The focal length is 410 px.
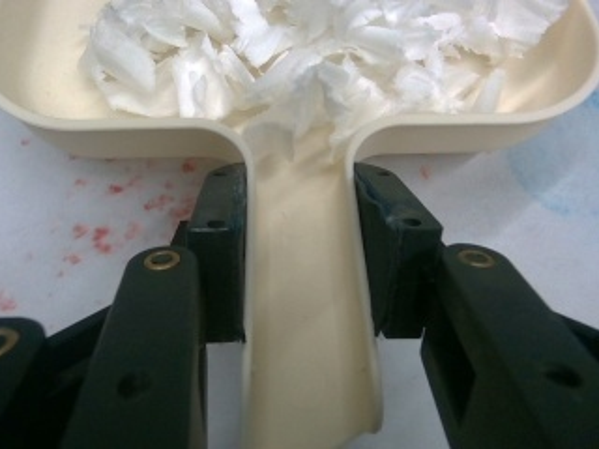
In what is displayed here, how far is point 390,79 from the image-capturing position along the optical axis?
0.362 feet

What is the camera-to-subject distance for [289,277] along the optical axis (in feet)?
0.32

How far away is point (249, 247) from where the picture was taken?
0.09m

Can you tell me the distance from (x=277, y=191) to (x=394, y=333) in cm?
4.4

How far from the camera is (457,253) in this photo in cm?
7.6

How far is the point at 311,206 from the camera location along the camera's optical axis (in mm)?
102

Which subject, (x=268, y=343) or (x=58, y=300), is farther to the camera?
(x=58, y=300)

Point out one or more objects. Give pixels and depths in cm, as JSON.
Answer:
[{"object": "cream dustpan", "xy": [311, 260], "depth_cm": 9.8}]

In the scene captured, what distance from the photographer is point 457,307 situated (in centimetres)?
6.6

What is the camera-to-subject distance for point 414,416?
118mm

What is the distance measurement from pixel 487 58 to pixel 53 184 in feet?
0.46

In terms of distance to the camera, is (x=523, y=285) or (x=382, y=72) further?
(x=382, y=72)

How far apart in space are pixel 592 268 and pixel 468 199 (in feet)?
0.14

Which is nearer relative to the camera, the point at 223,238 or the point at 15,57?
the point at 223,238

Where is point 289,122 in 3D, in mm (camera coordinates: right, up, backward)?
(-3, 27, -106)

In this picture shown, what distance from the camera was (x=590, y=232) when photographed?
136 millimetres

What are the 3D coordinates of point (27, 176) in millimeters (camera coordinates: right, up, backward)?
(-89, 16, -127)
